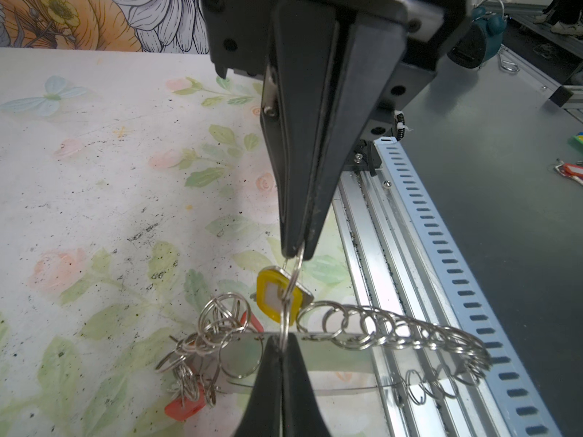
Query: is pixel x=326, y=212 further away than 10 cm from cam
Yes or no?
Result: no
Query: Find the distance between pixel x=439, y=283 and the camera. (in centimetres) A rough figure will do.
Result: 26 cm
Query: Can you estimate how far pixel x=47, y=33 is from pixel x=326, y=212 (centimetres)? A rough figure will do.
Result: 79 cm
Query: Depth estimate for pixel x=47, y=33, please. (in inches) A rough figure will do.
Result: 20 in
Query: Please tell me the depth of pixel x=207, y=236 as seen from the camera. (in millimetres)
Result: 262 mm
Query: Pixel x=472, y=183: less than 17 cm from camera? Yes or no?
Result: no
